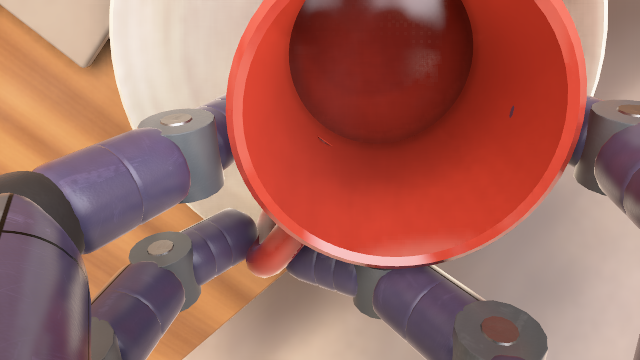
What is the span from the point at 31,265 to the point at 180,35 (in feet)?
0.49

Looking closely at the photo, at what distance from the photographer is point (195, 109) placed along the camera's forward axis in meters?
0.12

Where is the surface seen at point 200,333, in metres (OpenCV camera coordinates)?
(-0.082, 0.106, 0.311)

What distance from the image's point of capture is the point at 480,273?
0.879 feet

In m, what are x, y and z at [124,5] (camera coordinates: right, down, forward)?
(-0.070, -0.063, 0.162)

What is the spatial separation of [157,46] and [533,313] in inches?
8.36

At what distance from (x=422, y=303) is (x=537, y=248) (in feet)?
0.52

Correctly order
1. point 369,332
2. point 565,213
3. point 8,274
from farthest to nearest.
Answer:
point 369,332 → point 565,213 → point 8,274

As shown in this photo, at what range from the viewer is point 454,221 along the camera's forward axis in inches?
5.15

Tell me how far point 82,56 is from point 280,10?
15.9 cm

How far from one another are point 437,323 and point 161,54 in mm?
149

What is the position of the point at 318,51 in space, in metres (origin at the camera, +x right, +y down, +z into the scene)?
(-0.001, -0.051, 0.178)

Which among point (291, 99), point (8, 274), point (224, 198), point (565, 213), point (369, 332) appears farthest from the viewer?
point (369, 332)

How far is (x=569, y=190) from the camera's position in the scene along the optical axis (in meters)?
0.26

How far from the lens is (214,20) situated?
196 mm

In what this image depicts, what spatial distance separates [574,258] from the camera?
0.22 metres

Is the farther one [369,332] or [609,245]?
[369,332]

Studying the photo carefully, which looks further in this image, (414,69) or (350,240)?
(414,69)

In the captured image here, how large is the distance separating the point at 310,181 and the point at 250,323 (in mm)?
384

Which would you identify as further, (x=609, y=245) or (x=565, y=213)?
(x=565, y=213)

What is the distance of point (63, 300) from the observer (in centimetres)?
6.4

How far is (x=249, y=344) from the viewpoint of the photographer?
45.6cm

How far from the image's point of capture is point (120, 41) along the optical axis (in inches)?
6.56
